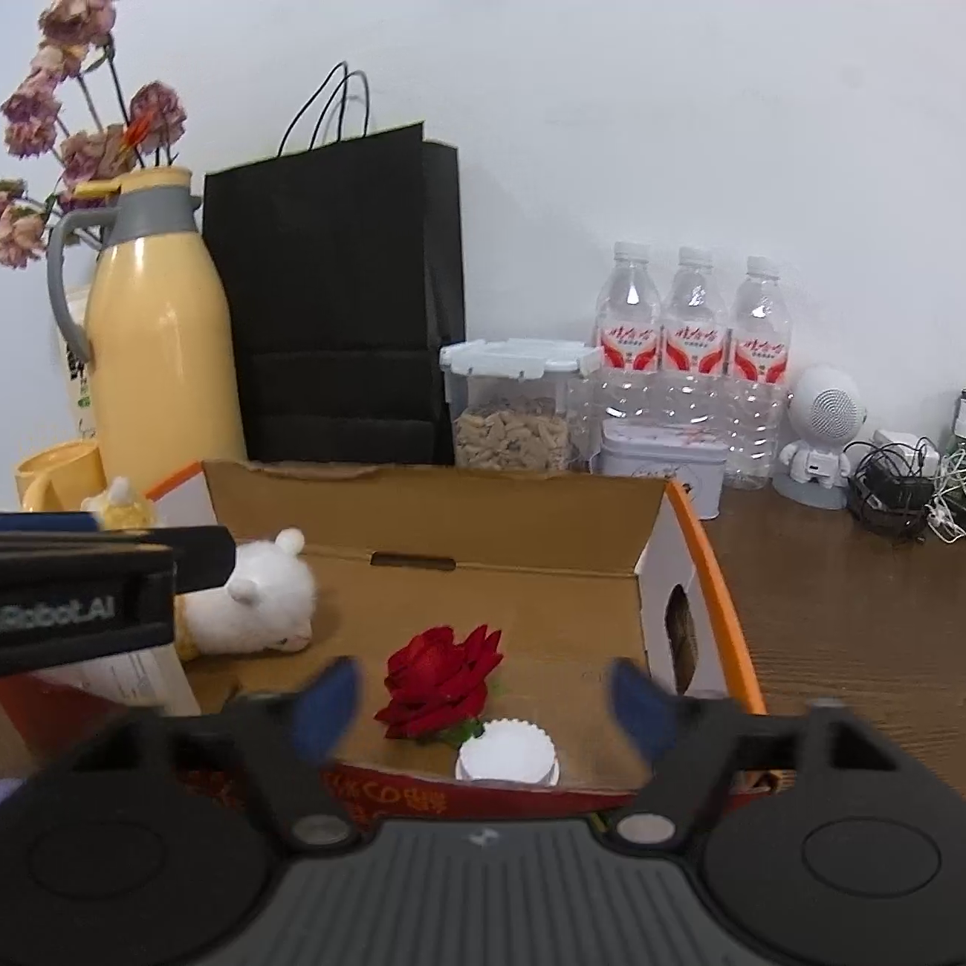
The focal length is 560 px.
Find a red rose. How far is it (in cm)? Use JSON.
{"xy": [445, 681], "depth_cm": 21.8}
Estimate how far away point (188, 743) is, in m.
0.075
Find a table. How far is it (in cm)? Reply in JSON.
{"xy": [895, 655], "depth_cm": 26.9}
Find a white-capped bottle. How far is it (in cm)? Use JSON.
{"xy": [508, 759], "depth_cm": 19.1}
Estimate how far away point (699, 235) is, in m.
0.454
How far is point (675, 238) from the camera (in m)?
0.461
